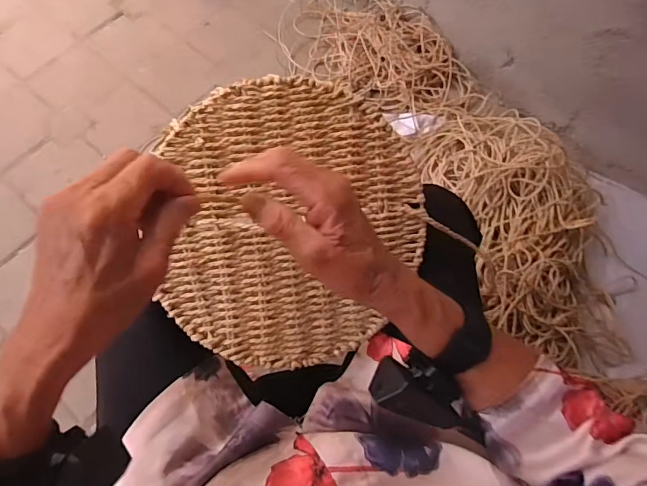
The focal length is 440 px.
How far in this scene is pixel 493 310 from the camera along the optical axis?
0.97 m

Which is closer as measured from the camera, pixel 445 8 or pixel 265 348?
pixel 265 348

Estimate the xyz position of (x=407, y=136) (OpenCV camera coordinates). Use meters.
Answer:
(0.216, -0.282, 1.164)

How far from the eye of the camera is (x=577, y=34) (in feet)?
3.42

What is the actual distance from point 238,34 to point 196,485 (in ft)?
3.95

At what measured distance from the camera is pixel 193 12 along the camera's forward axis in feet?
4.27

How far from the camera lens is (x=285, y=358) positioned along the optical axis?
0.46 metres

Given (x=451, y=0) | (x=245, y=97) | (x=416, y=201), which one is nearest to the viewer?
(x=245, y=97)

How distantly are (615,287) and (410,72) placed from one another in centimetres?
75.3

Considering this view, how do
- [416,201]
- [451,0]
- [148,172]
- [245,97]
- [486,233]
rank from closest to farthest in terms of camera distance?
[148,172] → [245,97] → [416,201] → [486,233] → [451,0]

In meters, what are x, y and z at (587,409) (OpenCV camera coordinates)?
(0.184, 0.116, 0.336)

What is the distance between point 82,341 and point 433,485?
0.863 feet

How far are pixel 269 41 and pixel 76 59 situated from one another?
0.55 m

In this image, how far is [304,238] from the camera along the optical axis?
288 mm

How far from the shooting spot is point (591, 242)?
1.13 m

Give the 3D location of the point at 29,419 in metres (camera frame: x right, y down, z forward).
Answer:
(-0.158, 0.094, 0.232)

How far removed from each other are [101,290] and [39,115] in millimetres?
1126

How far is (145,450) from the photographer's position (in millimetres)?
410

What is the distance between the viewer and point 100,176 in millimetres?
246

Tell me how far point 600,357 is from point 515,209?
359 millimetres

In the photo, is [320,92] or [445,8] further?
[445,8]

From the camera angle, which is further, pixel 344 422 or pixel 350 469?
pixel 344 422

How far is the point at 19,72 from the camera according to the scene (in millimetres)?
1128
